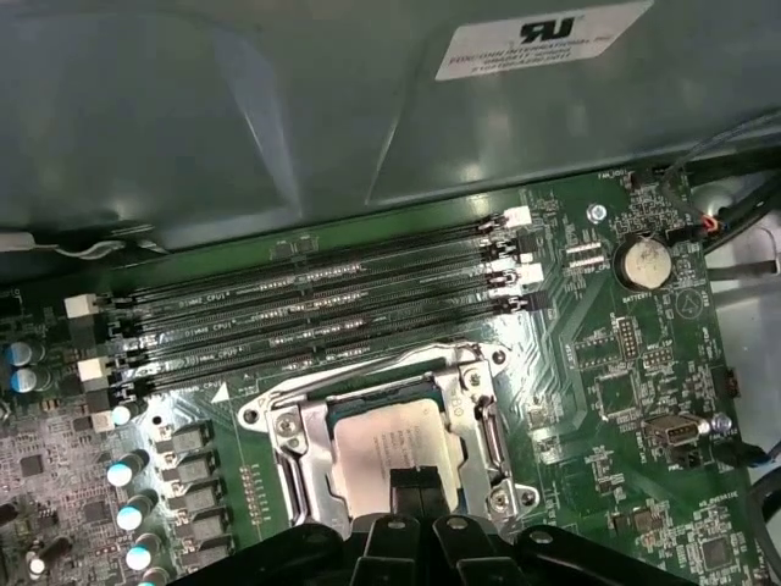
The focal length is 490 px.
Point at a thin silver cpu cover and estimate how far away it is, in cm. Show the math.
Position in the image: (339, 442)
Edge pixels: (279, 475), (502, 431)
Span in pixels = √((502 - 279)² + (475 - 431)²) = 227 px
True span ≈ 8.2 cm
Depth = focal length · true span / span in pixels = 490 · 8.2 / 227 = 17.7 cm
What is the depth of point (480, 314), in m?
0.183
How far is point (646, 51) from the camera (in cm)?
8.5
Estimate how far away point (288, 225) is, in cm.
17.4
